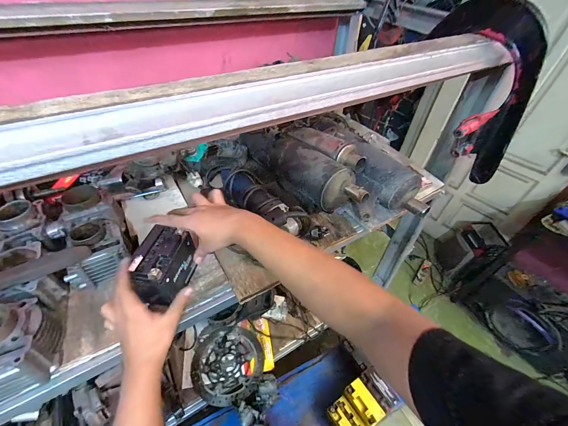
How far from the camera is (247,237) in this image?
0.418 metres

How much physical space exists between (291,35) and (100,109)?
2.581 feet

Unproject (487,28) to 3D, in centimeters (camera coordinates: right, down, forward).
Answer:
(36.2, -32.9, 47.3)

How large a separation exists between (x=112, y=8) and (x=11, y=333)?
639 mm

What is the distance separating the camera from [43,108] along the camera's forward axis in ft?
0.716

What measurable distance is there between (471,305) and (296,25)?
171.0 cm

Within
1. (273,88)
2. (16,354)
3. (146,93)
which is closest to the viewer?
(146,93)

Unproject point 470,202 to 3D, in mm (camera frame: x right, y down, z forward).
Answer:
(1153, -66, 1645)

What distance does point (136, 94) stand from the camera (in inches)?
9.63

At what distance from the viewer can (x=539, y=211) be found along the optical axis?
1373 mm

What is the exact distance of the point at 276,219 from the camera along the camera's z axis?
0.538 meters

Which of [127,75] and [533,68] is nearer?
[533,68]

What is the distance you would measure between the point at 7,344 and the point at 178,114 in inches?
16.75

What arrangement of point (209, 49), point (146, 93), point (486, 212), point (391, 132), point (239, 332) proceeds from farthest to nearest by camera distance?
point (391, 132), point (486, 212), point (239, 332), point (209, 49), point (146, 93)

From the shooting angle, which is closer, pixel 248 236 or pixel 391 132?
pixel 248 236

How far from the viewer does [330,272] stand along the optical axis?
373mm

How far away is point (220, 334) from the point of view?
3.284 feet

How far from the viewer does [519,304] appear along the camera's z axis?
4.307 ft

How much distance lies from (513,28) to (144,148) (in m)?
0.604

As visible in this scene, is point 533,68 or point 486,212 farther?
point 486,212

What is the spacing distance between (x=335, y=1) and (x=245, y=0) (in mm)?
349

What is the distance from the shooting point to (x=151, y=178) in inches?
27.15

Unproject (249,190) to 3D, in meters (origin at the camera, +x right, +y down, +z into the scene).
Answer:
(-0.084, -0.053, 0.640)
